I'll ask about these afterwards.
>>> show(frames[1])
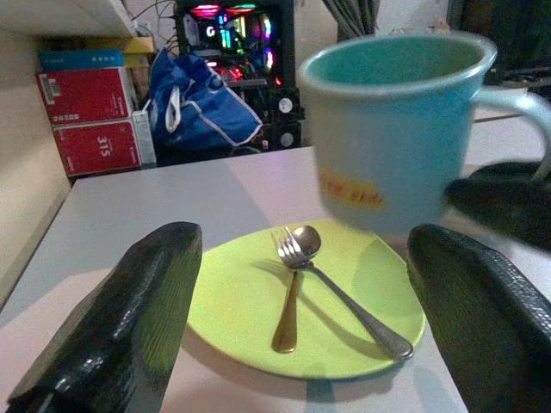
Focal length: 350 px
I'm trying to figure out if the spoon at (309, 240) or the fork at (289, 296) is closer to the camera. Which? The fork.
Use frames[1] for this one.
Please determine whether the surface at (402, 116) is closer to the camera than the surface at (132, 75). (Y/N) Y.
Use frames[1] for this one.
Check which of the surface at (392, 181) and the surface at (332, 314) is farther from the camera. The surface at (332, 314).
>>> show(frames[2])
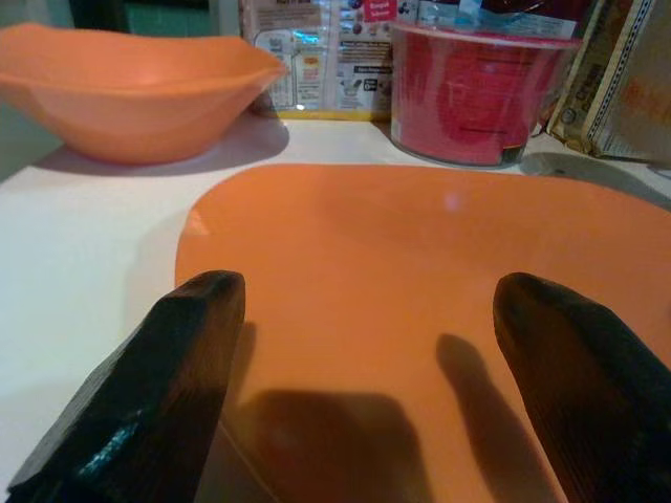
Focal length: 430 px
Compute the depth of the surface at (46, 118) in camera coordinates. 206 mm.
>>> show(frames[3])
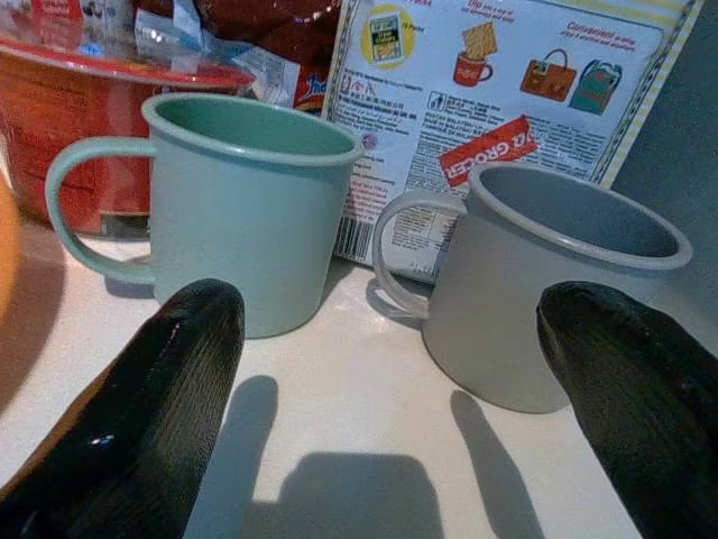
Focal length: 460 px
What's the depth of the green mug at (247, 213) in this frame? 156 mm.
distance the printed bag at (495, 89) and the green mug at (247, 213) 124 mm.
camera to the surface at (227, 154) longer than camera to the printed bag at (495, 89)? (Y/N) N.
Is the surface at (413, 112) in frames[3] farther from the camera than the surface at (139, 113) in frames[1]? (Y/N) N.
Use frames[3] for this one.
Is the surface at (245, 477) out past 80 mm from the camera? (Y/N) Y.
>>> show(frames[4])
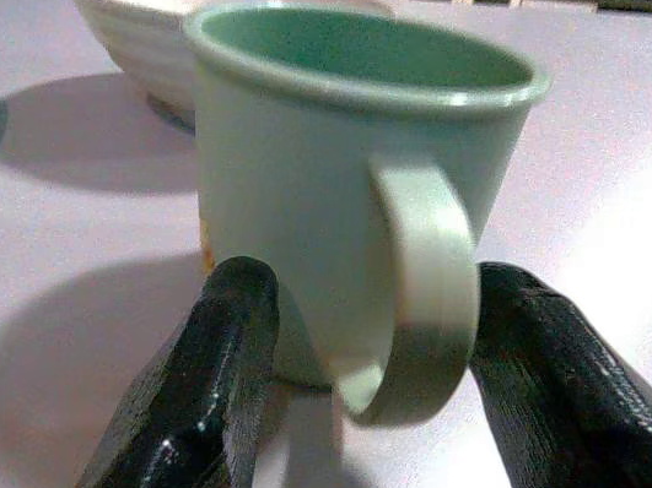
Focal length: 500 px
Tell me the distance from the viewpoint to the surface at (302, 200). 96 mm.
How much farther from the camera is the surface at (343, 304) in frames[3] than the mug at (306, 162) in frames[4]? 135 mm.
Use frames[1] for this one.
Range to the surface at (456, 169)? 177 mm.
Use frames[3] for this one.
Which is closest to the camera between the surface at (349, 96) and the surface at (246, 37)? The surface at (349, 96).
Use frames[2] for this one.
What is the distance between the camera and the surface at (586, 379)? 67 mm.
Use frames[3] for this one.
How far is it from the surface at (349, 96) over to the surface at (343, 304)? 102 mm.
